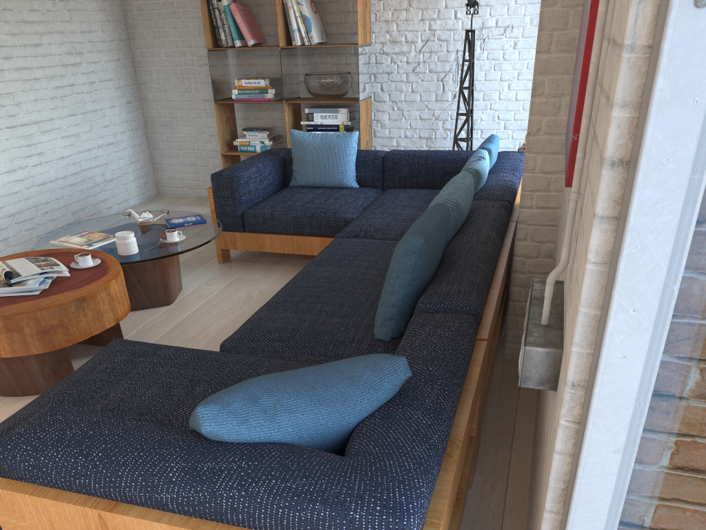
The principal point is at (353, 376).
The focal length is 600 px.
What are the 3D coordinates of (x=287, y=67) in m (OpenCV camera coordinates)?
(-0.55, -2.56, 4.99)

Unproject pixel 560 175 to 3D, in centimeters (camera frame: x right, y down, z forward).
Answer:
(87, -84, 251)

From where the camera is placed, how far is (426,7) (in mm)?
4749

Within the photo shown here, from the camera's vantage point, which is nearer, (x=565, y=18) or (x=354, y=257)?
(x=565, y=18)

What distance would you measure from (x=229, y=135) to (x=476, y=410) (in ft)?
14.7

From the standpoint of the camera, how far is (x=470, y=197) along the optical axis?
2884 mm

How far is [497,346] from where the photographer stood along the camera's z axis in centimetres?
280

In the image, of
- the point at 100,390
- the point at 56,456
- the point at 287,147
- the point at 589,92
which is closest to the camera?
the point at 589,92

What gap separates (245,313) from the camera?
11.7 feet

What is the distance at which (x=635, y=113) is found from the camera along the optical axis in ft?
2.72

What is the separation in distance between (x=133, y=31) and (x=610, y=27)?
5708 mm

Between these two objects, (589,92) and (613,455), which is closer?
(613,455)

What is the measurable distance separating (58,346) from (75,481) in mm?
1536

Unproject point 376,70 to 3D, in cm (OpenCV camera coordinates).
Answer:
(20, -259, 508)

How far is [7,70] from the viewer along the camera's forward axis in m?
4.37

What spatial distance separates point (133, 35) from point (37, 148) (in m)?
1.65

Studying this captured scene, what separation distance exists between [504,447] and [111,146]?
483 centimetres

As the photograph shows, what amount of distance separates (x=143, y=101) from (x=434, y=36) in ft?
9.38

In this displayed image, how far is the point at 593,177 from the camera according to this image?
100 cm

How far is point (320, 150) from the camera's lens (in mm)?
4382

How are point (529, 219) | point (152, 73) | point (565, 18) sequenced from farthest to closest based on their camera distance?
point (152, 73), point (529, 219), point (565, 18)

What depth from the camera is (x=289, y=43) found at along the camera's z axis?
497 centimetres

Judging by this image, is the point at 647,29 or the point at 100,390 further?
the point at 100,390
